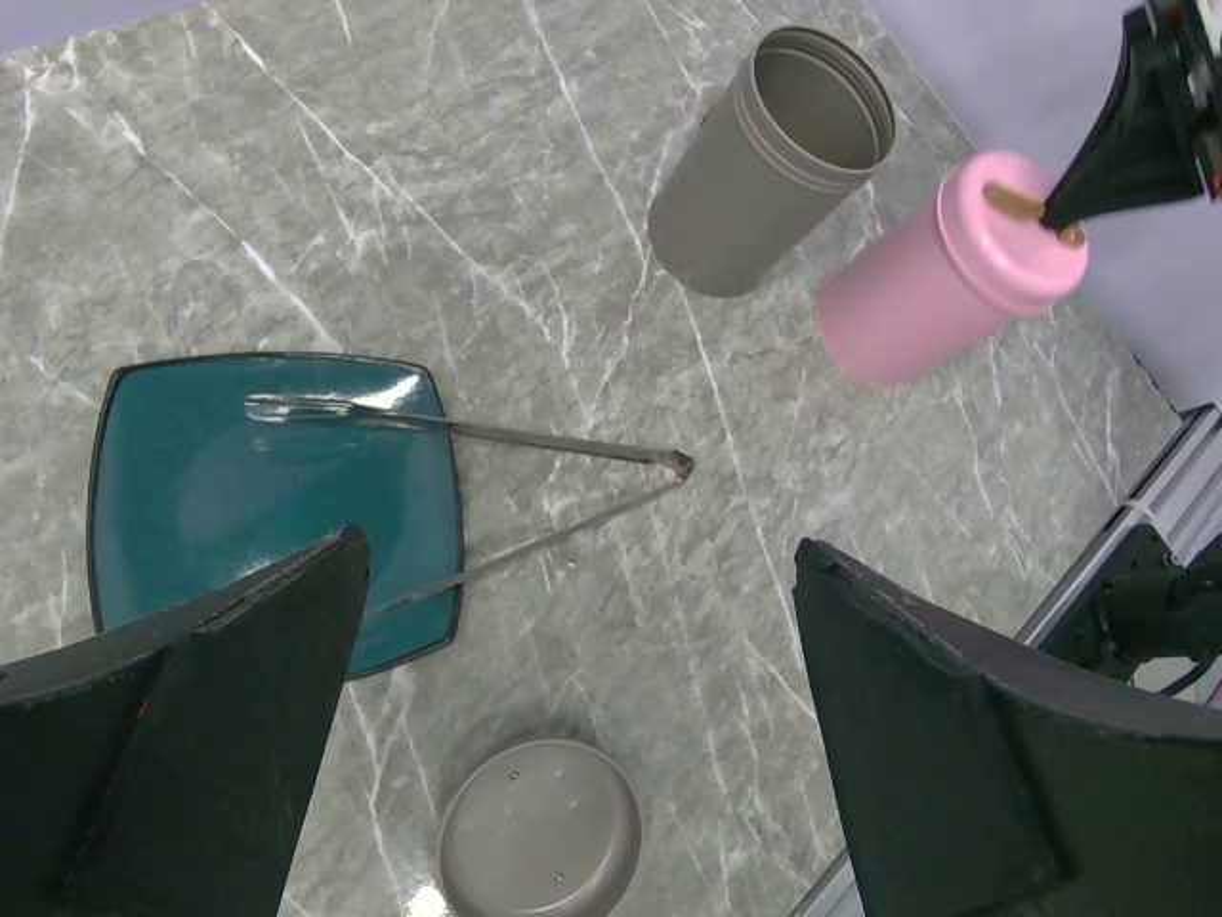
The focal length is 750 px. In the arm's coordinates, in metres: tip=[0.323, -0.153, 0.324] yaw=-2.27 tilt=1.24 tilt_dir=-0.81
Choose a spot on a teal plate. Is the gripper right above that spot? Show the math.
Teal plate: at (205, 495)
Going straight down, the gripper lands at: (422, 664)
Error right in the picture ≈ -0.124 m
Error up in the picture ≈ 0.081 m
Picture right, in the arm's axes = (cos(yaw), sin(yaw)) = (cos(-2.27), sin(-2.27)) = (-0.644, -0.765)
Picture up, in the arm's axes = (-sin(yaw), cos(yaw)) = (0.765, -0.644)
Move = error right × picture right + error up × picture up = -0.124 × (-0.644, -0.765) + 0.081 × (0.765, -0.644) = (0.142, 0.043) m
Target = tip + move = (0.323, -0.153) + (0.142, 0.043) = (0.465, -0.110) m
Length of the move = √(0.142² + 0.043²) = 0.148 m
Lined up (within 0.02 m)? 0.148 ≥ 0.02, so no
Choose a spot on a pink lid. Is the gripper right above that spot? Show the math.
Pink lid: at (1007, 256)
Going straight down, the gripper lands at: (422, 664)
Error right in the picture ≈ 0.305 m
Error up in the picture ≈ 0.238 m
Picture right, in the arm's axes = (cos(yaw), sin(yaw)) = (cos(-2.27), sin(-2.27)) = (-0.644, -0.765)
Picture up, in the arm's axes = (-sin(yaw), cos(yaw)) = (0.765, -0.644)
Move = error right × picture right + error up × picture up = 0.305 × (-0.644, -0.765) + 0.238 × (0.765, -0.644) = (-0.014, -0.387) m
Target = tip + move = (0.323, -0.153) + (-0.014, -0.387) = (0.309, -0.540) m
Length of the move = √((-0.014)² + (-0.387)²) = 0.387 m
Lined up (within 0.02 m)? 0.387 ≥ 0.02, so no
